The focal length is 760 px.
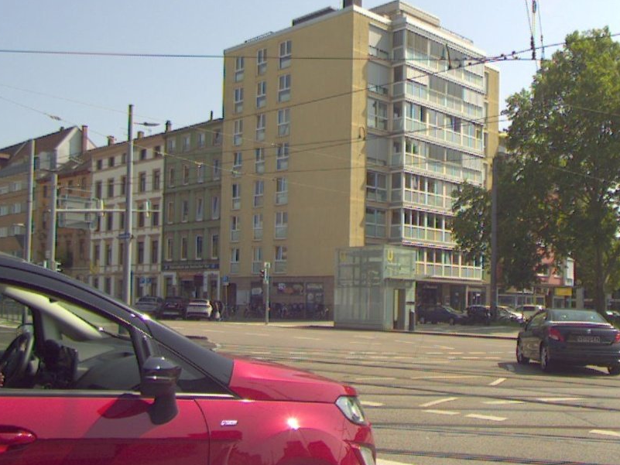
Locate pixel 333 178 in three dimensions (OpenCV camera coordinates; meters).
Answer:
(1.87, -3.90, 57.84)

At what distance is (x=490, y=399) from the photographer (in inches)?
426

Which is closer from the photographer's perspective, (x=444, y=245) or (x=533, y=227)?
(x=533, y=227)

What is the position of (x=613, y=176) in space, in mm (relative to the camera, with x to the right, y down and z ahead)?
(20945, -3670, 52519)

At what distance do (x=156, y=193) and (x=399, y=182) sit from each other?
26.9 m

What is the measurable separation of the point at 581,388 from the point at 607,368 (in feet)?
14.5

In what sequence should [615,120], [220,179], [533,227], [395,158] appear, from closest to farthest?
1. [615,120]
2. [533,227]
3. [395,158]
4. [220,179]

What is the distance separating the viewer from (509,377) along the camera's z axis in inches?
546

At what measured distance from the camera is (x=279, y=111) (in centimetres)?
6299

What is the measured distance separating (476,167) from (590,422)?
59.7m

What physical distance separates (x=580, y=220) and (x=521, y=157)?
22.5 feet

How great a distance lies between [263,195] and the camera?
6353 cm

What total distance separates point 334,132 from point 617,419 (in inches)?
1970

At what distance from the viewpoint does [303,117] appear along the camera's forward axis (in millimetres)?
60785

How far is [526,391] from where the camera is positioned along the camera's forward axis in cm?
1180

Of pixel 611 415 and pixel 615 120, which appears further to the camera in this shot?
pixel 615 120

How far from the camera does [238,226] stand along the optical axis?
215 ft

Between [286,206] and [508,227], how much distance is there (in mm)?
18128

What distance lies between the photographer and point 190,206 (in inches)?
2793

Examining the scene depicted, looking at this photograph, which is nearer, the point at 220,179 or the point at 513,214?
the point at 513,214

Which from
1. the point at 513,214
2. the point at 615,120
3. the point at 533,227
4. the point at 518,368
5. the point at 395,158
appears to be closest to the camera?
the point at 518,368

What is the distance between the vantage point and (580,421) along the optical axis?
8830 millimetres

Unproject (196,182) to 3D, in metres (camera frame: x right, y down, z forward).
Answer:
(-10.25, -4.34, 70.08)
